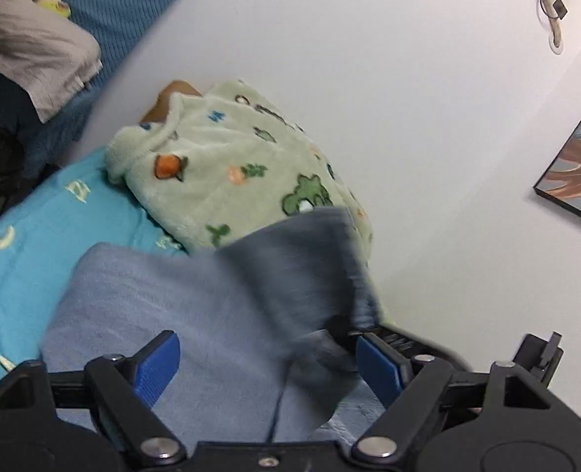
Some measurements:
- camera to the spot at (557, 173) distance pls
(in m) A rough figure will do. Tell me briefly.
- The spot at (557, 173) sits 0.98 m from the camera.
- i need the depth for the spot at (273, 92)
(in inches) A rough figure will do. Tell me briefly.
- The range from the camera to the spot at (273, 92) is 42 in.
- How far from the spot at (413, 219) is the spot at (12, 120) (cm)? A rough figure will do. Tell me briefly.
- The Euclidean distance from the spot at (12, 120) to the spot at (413, 219) measures 131 cm.
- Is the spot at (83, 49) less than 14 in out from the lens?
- Nope.
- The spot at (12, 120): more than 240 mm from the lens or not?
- Yep.
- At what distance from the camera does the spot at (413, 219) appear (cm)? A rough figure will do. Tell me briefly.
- Looking through the camera, the spot at (413, 219) is about 134 cm away.
